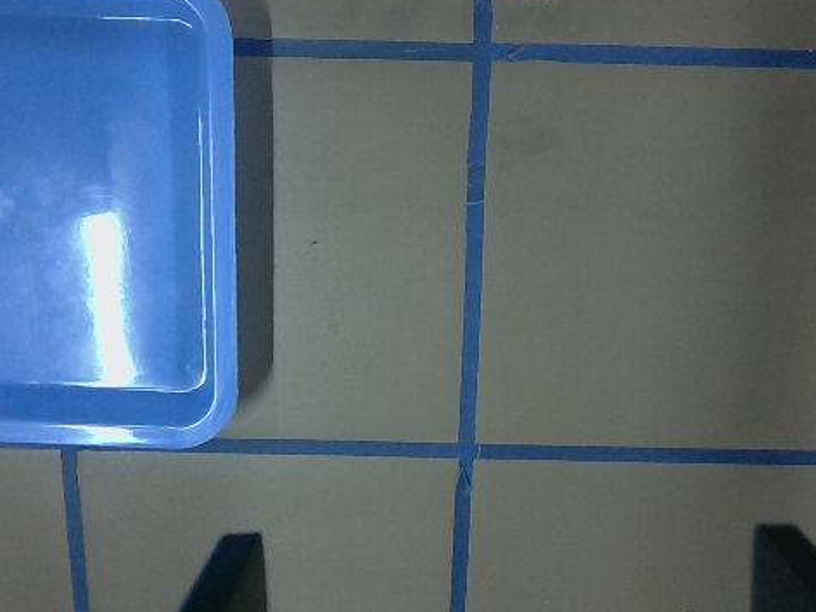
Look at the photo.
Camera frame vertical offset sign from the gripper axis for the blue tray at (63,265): Up.
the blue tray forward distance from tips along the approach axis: 31.1 centimetres.
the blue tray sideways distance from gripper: 23.5 centimetres to the left.
